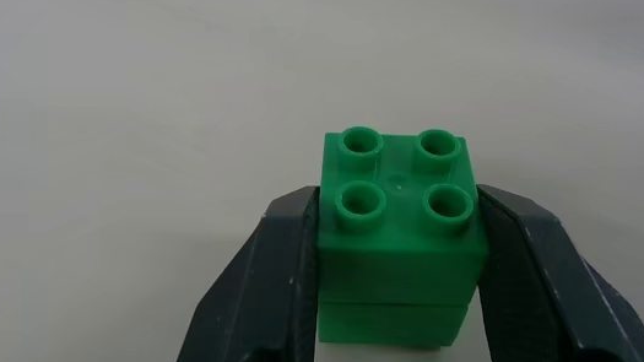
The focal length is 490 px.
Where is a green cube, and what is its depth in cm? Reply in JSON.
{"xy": [396, 231], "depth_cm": 8.8}
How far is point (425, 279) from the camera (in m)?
0.091
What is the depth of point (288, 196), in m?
0.086
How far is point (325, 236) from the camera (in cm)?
8.7
